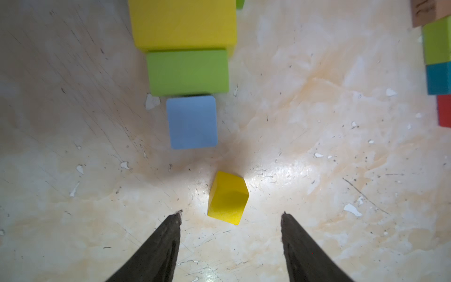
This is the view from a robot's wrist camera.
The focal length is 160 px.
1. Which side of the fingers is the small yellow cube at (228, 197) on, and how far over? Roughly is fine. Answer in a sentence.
The sideways correction needed to align the end effector with the small yellow cube at (228, 197) is 1 millimeter to the right.
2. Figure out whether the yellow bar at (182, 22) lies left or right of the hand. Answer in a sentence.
The lateral correction needed for the yellow bar at (182, 22) is to the left.
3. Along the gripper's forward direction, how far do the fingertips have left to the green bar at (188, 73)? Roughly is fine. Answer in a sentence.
In the pointing direction, the distance still to close between the jaws and the green bar at (188, 73) is 41 millimeters.
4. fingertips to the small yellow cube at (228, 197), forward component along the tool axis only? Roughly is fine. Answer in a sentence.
The axial distance from the jaws to the small yellow cube at (228, 197) is 20 millimeters.
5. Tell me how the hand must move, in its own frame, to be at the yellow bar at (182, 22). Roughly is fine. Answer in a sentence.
Move the gripper 25 millimeters to the left, 101 millimeters up and 43 millimeters forward.
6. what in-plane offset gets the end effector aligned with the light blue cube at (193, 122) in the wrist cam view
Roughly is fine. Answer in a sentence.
To center the light blue cube at (193, 122) on the tool axis, the gripper moves 22 millimeters to the left and 49 millimeters up.
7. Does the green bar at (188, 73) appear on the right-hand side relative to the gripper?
no
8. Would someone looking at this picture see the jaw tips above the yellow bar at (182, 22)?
No.
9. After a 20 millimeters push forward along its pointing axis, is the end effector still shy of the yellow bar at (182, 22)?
yes
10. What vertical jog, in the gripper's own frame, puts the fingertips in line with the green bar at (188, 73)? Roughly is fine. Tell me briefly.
The gripper should go 76 millimeters up.
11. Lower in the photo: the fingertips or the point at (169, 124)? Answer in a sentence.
In the photo, the fingertips appear lower than the point at (169, 124).
